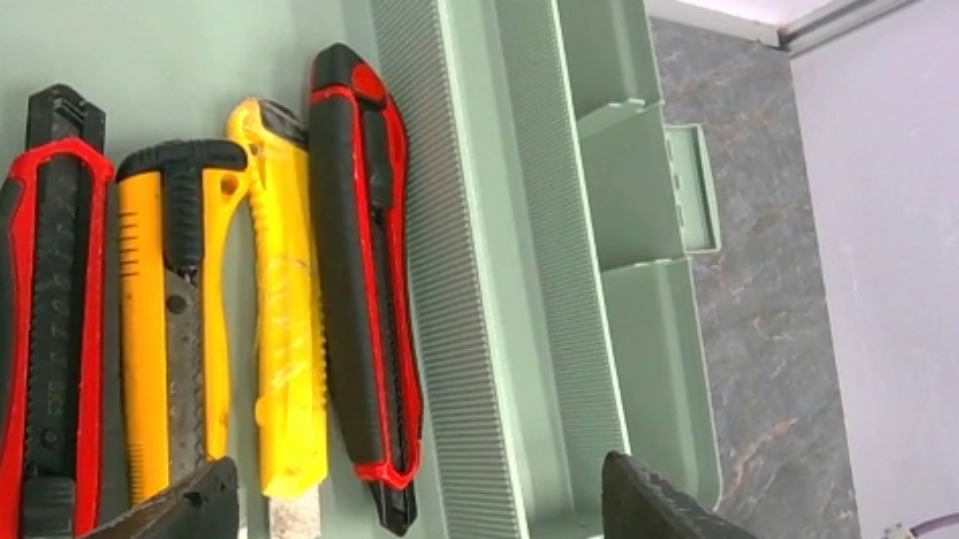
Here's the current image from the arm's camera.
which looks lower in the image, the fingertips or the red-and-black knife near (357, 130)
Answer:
the fingertips
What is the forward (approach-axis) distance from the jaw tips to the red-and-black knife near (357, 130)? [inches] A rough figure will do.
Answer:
6
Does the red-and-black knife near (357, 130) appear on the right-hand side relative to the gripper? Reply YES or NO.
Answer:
NO
